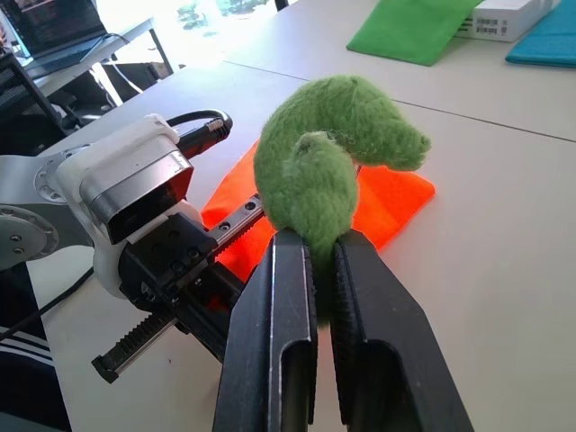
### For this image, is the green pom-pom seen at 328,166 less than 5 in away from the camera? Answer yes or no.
Yes.

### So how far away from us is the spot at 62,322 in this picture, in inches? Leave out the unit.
12.7

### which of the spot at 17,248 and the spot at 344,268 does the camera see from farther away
spot at 17,248

